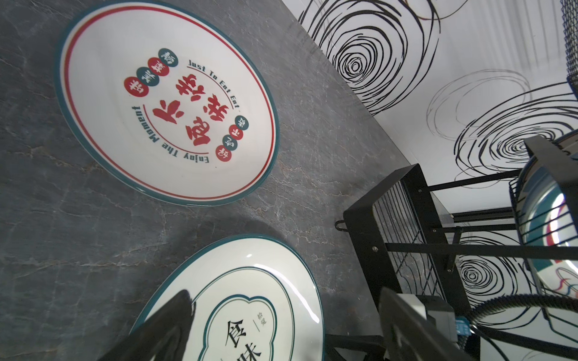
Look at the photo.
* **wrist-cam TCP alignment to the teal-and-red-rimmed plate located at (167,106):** left: 12.1cm and up: 6.0cm
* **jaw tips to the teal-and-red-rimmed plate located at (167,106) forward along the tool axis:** 15.2cm
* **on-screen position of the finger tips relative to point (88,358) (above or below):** above
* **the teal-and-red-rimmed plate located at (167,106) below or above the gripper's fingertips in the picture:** above
